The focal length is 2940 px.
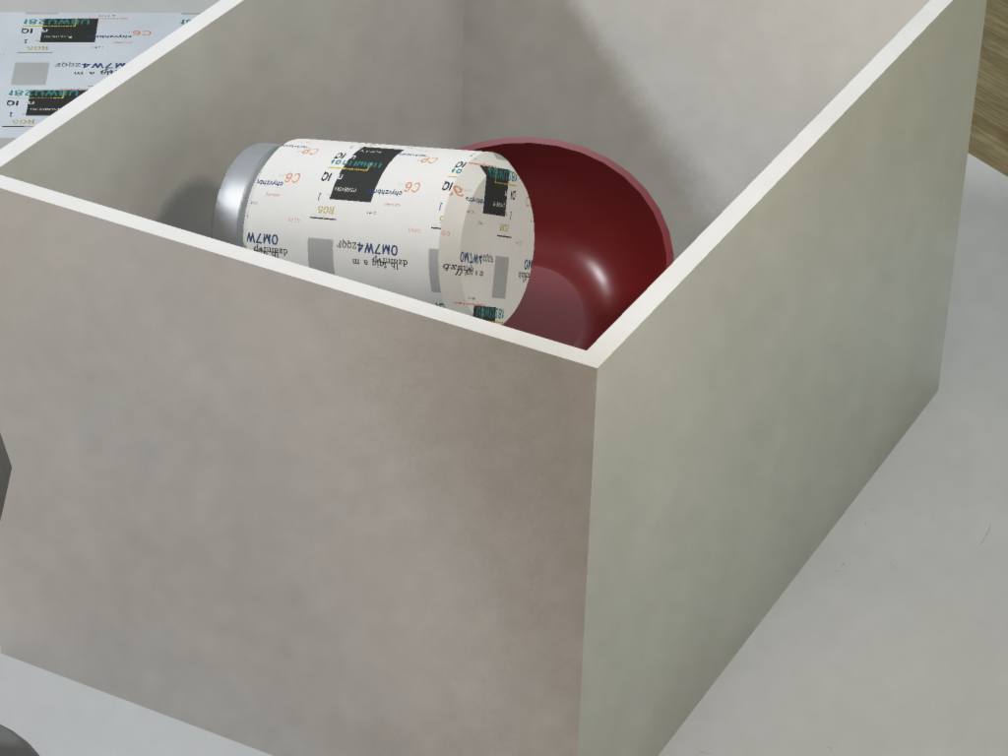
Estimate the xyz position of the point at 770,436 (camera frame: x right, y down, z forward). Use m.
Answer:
(0.106, 0.023, 1.165)

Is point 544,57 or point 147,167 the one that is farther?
point 544,57

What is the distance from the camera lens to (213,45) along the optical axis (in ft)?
3.92

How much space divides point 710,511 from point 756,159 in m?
0.28

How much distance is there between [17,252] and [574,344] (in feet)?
0.83

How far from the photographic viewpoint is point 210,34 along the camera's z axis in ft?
3.90

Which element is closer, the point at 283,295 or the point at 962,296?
the point at 283,295

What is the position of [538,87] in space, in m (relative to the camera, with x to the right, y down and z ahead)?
(0.017, -0.138, 1.395)

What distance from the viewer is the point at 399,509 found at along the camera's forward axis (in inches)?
41.26

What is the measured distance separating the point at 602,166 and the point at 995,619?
0.822 feet

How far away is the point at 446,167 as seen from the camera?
3.675 feet

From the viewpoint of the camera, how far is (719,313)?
1.07 meters

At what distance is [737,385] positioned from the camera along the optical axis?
1111mm

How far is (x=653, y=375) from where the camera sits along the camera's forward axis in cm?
102.4

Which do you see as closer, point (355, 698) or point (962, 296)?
point (355, 698)

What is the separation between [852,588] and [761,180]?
232 millimetres

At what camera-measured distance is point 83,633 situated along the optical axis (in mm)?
1162

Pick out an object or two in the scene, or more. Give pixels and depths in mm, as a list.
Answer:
- jar (387, 219): 1117 mm
